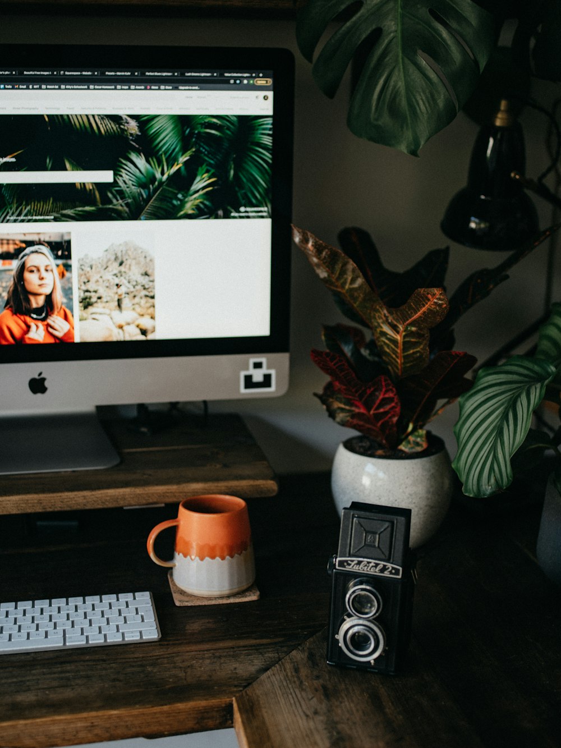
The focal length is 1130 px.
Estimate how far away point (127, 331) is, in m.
1.34
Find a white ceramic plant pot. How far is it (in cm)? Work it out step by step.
Position in the image: (397, 486)
Edge pixels: (331, 471), (450, 500)
Size in the image = √((450 − 331)² + (500 − 471)²) = 122 px
Actual size ≈ 14.2 cm
Depth = focal length × actual size / size in the image = 1130 × 14.2 / 122 = 131.5 cm
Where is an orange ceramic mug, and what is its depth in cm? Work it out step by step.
Position in the image: (210, 546)
Edge pixels: (203, 495), (216, 596)
Size in the image = √((216 − 203)² + (596 − 495)²) = 102 px
Actual size ≈ 11.0 cm
Depth = focal length × actual size / size in the image = 1130 × 11.0 / 102 = 121.9 cm
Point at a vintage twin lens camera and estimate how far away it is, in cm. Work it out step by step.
Position in the image: (371, 590)
Edge pixels: (367, 669), (377, 505)
Size in the image = √((377 − 367)² + (669 − 505)²) = 164 px
Actual size ≈ 16.2 cm
Depth = focal length × actual size / size in the image = 1130 × 16.2 / 164 = 111.6 cm
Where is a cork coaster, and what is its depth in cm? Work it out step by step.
Position in the image: (203, 601)
Edge pixels: (171, 594), (258, 597)
Size in the image = √((258 − 171)² + (597 − 594)²) = 87 px
Actual size ≈ 9.4 cm
Depth = focal length × actual size / size in the image = 1130 × 9.4 / 87 = 122.1 cm
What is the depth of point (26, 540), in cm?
135.0
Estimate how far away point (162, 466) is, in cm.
137.0
